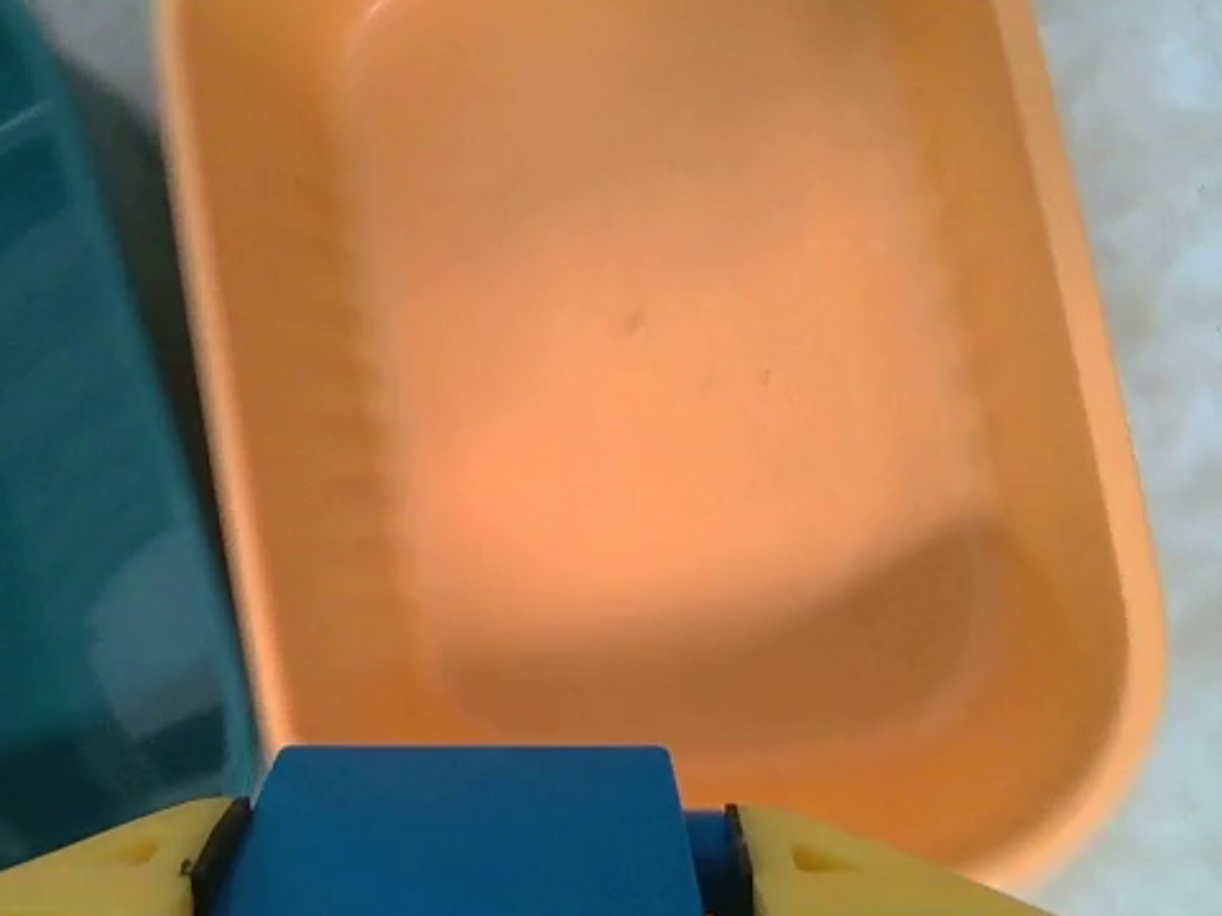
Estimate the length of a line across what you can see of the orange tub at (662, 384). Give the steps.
Actual size ≈ 16.7 cm
Opposite edges: (205, 369), (1111, 369)
Apparent size = 1111 − 205 = 906 px
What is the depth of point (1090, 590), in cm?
17.2
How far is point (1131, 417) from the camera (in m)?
0.215
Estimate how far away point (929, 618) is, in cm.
22.4
